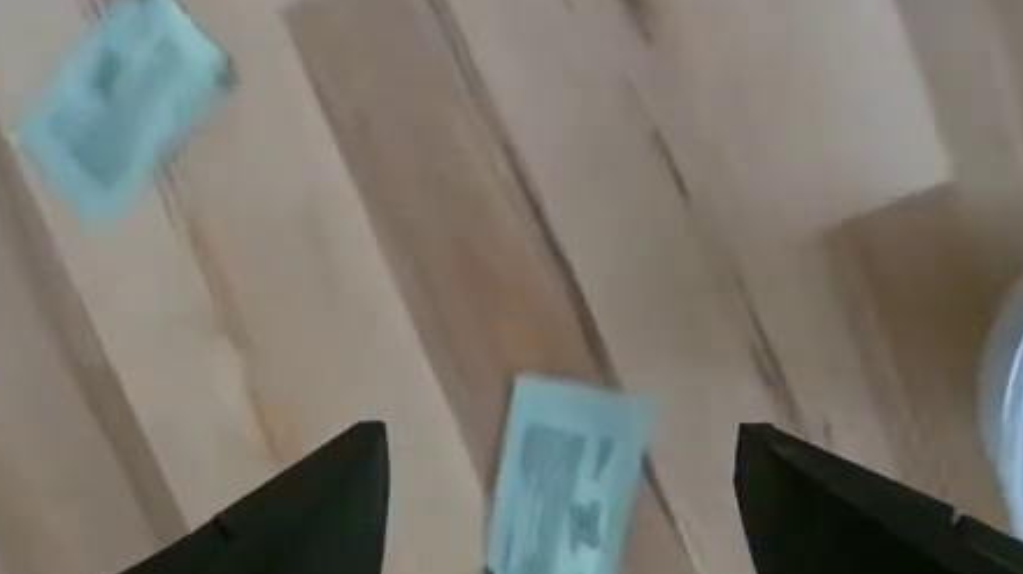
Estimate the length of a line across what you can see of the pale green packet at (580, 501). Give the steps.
Real span ≈ 3.3 cm
Edges: (499, 483), (628, 513)
Span in pixels = √((628 − 499)² + (513 − 483)²) = 132 px
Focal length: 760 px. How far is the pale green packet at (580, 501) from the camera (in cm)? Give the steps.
Depth = focal length × real span ÷ span in pixels = 760 × 3.3 ÷ 132 = 19.0 cm
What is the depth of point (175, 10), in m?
0.191
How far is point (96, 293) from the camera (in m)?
0.205
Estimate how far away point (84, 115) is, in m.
0.200
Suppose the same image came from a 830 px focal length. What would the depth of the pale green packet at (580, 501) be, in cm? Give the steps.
Depth = focal length × real span ÷ span in pixels = 830 × 3.3 ÷ 132 = 20.8 cm
